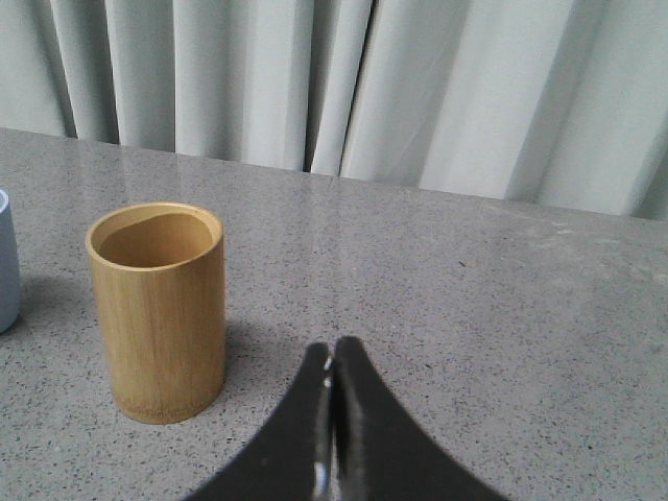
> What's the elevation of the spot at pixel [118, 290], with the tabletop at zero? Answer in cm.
11.3 centimeters
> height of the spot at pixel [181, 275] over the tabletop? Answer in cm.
12.2 centimeters
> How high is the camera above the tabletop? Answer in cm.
29.7 centimeters
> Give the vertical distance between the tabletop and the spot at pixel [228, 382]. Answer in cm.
0.0 centimeters
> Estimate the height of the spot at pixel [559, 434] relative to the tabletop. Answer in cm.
0.0 centimeters
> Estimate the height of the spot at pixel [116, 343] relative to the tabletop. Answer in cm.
6.9 centimeters
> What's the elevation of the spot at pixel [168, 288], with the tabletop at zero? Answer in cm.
11.5 centimeters
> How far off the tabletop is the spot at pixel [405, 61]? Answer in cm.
16.4 centimeters
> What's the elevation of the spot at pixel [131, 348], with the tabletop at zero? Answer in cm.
7.0 centimeters
